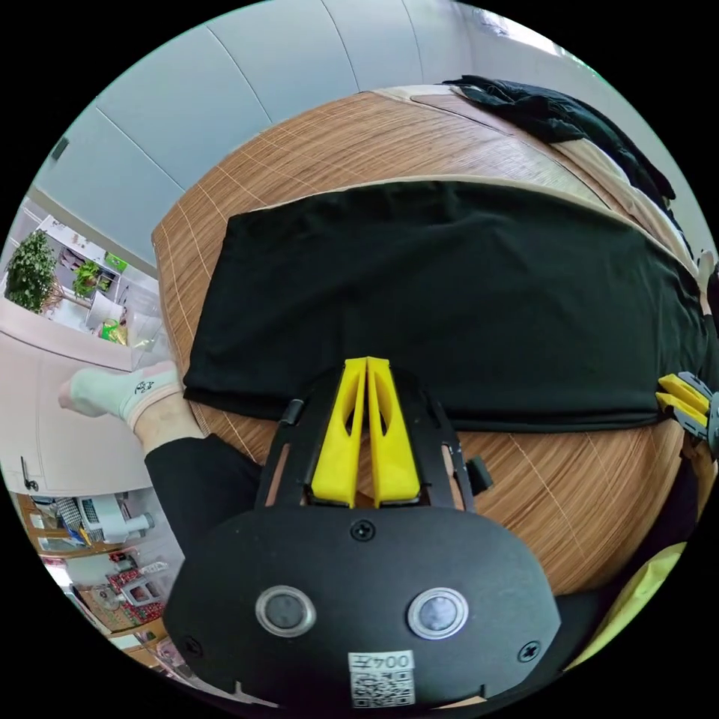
(1) Determine whether the point at [214, 243] or the point at [237, 325] is closer to the camera.
Solution: The point at [237, 325]
(2) The point at [269, 280] to the point at [276, 289], how far? No need to be exact.
Solution: 1 inch
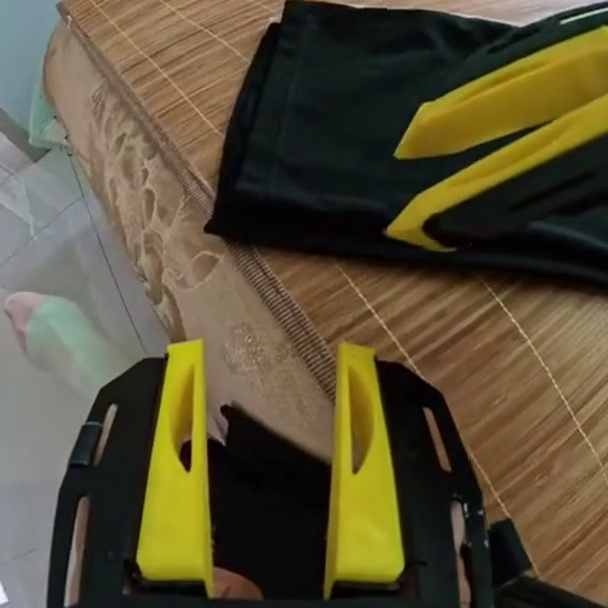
(3) Determine whether the point at [373, 329] or the point at [245, 53] is closer to the camera.
Solution: The point at [373, 329]
(4) The point at [575, 341] to the point at [373, 329], how far? No need to be exact.
Solution: 7 inches
